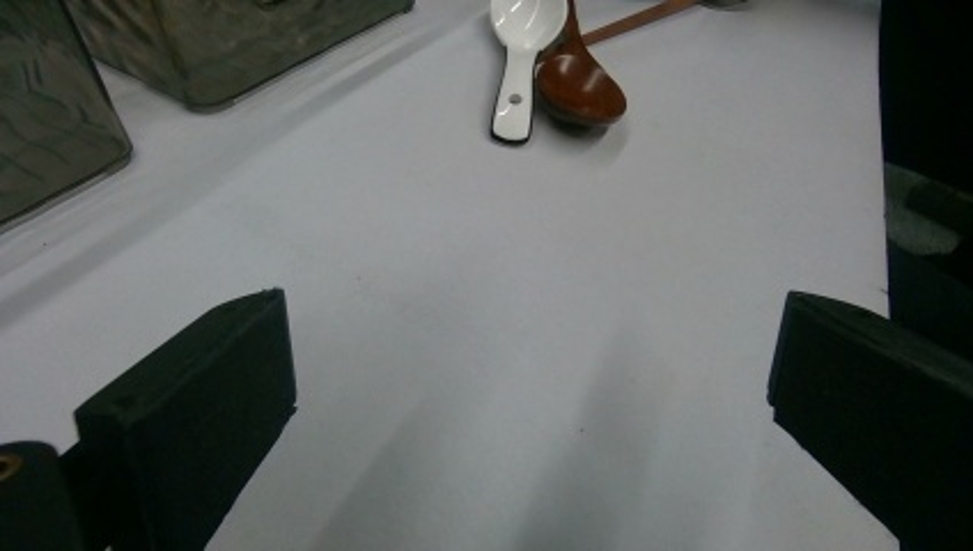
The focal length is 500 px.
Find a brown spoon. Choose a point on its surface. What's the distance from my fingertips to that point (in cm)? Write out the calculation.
Where the fingertips would meet: at (529, 308), depth ≈ 11.4 cm
Brown spoon: at (581, 97), depth ≈ 21.4 cm
Forward = object depth − fingertip depth = 21.4 − 11.4 = 10.0 cm
Right of the fingertips ≈ 3.1 cm
Down from the fingertips ≈ -8.4 cm
Total distance = √(forward² + right² + down²) = √(10.0² + 3.1² + (-8.4)²) = 13.4 cm
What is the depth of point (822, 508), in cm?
13.3
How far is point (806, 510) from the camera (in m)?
0.13
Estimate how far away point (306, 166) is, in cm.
18.8
